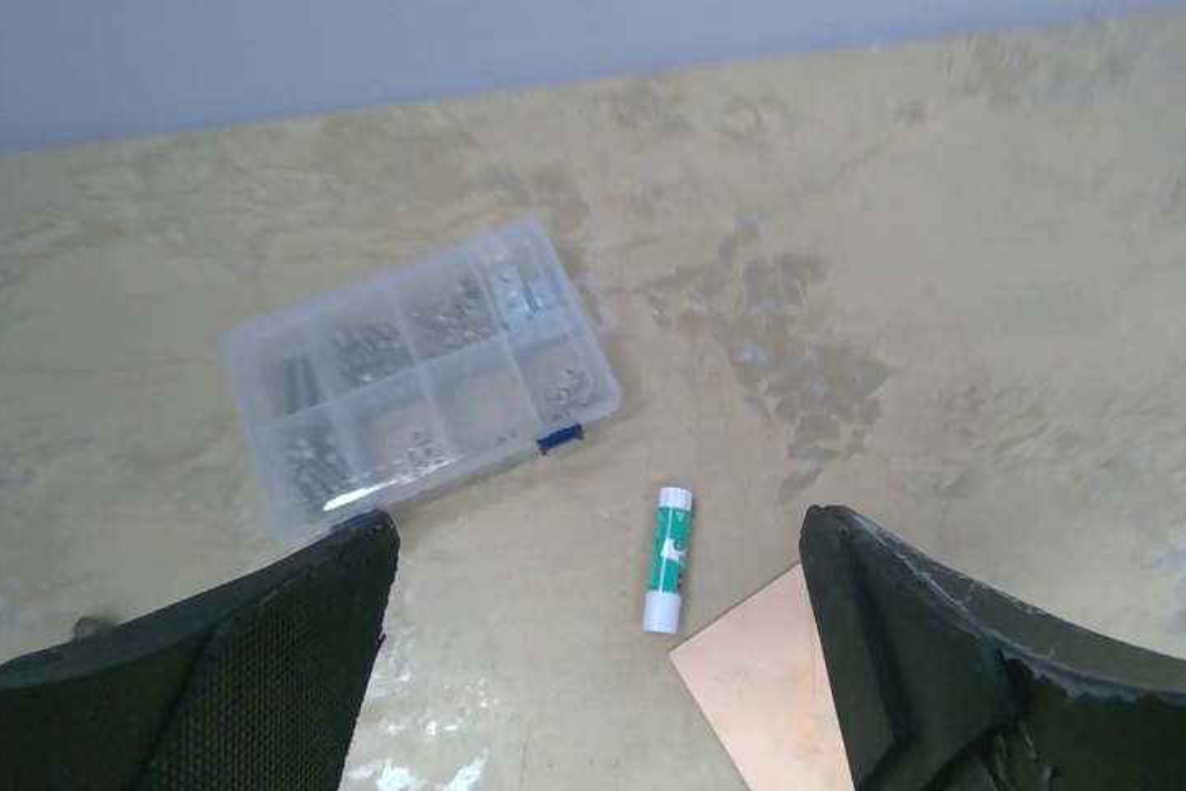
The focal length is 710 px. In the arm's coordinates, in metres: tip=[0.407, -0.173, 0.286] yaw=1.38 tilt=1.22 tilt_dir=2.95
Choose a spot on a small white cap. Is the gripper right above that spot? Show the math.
Small white cap: pixel (661, 602)
Where the gripper would land: (621, 620)
Error right in the picture ≈ 0.022 m
Error up in the picture ≈ 0.007 m
Picture right, in the arm's axes = (cos(yaw), sin(yaw)) = (cos(1.38), sin(1.38)) = (0.190, 0.982)
Picture up, in the arm's axes = (-sin(yaw), cos(yaw)) = (-0.982, 0.190)
Move = error right × picture right + error up × picture up = 0.022 × (0.190, 0.982) + 0.007 × (-0.982, 0.190) = (-0.003, 0.023) m
Target = tip + move = (0.407, -0.173) + (-0.003, 0.023) = (0.404, -0.150) m
Distance to move = √((-0.003)² + 0.023²) = 0.023 m
Lined up (within 0.02 m)? 0.023 ≥ 0.02, so no
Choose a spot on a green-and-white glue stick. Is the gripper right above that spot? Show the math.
Green-and-white glue stick: pixel (676, 498)
Where the gripper would land: (621, 620)
Error right in the picture ≈ 0.031 m
Error up in the picture ≈ 0.066 m
Picture right, in the arm's axes = (cos(yaw), sin(yaw)) = (cos(1.38), sin(1.38)) = (0.190, 0.982)
Picture up, in the arm's axes = (-sin(yaw), cos(yaw)) = (-0.982, 0.190)
Move = error right × picture right + error up × picture up = 0.031 × (0.190, 0.982) + 0.066 × (-0.982, 0.190) = (-0.059, 0.043) m
Target = tip + move = (0.407, -0.173) + (-0.059, 0.043) = (0.348, -0.130) m
Distance to move = √((-0.059)² + 0.043²) = 0.073 m
Lined up (within 0.02 m)? 0.073 ≥ 0.02, so no
